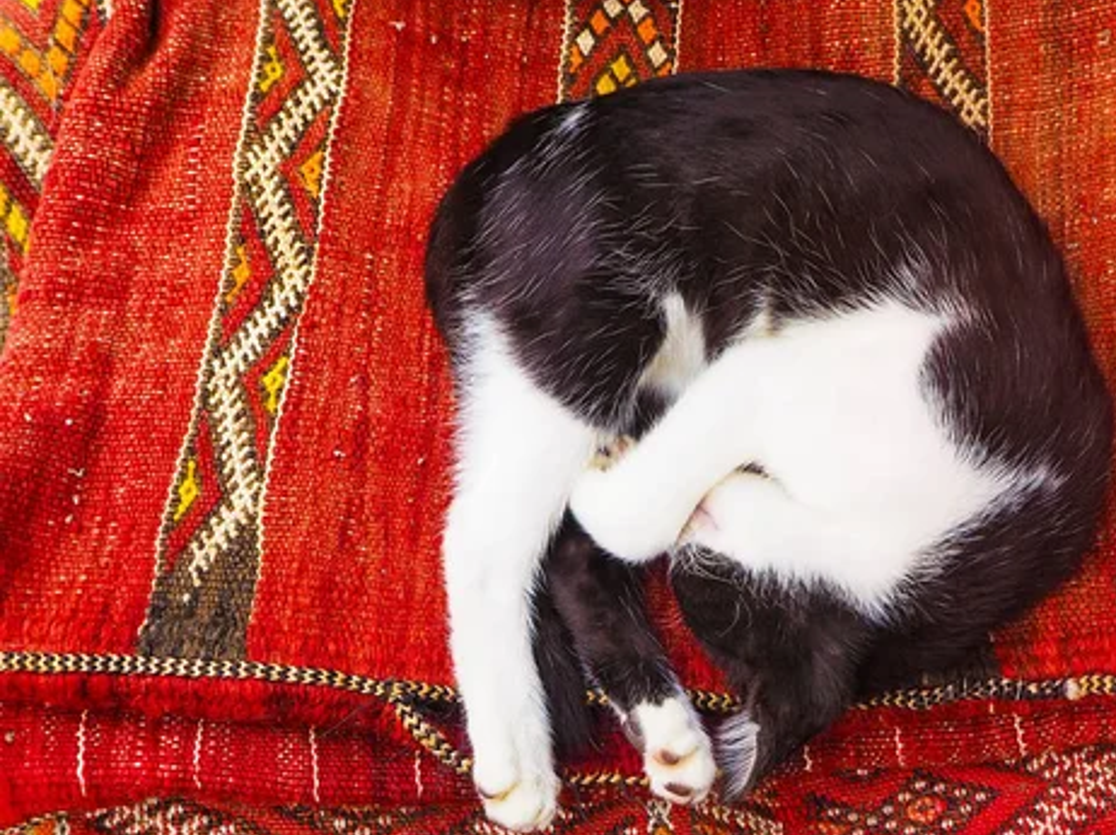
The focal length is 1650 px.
In the real world, how wide is the cat near (745, 418) (centimeters)? Return JSON. -> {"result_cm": 33.7}
From the camera, how far is the cat near (745, 418) (centimeters)? Return JSON. -> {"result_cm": 76.3}
